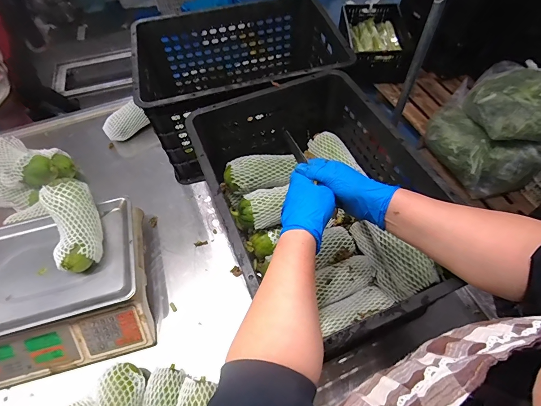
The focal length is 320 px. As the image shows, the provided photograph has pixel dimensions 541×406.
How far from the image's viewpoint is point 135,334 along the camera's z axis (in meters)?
0.634

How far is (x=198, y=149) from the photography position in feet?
1.883

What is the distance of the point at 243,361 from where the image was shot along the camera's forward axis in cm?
31.2

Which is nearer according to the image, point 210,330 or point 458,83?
point 210,330

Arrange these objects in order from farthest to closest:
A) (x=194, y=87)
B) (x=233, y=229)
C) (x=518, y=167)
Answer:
(x=518, y=167) > (x=194, y=87) > (x=233, y=229)

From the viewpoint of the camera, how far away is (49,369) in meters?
0.619

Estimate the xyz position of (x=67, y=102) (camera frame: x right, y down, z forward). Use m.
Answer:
(-1.299, -0.642, 2.033)

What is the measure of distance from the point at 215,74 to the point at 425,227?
829mm

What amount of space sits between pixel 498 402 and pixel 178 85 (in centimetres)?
103.1

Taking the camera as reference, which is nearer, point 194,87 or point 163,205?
point 163,205

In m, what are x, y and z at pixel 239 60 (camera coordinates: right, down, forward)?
(-0.096, -0.445, 0.993)

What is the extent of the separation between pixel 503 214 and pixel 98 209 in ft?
2.467

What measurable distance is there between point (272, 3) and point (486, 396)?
96.7 cm

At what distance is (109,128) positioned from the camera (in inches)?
37.26

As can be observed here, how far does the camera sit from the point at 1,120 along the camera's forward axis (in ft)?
4.385

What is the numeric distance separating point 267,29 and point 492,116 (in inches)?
48.96

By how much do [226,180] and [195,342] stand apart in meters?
0.350

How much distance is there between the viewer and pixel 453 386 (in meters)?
0.199

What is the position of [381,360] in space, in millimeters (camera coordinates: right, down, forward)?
(217, 308, 620)

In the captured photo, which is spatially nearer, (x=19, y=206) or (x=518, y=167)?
(x=19, y=206)

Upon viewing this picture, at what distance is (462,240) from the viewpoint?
15.43 inches

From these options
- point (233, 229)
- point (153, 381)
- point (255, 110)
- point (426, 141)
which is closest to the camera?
point (233, 229)

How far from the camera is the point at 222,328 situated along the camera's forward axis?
2.147ft
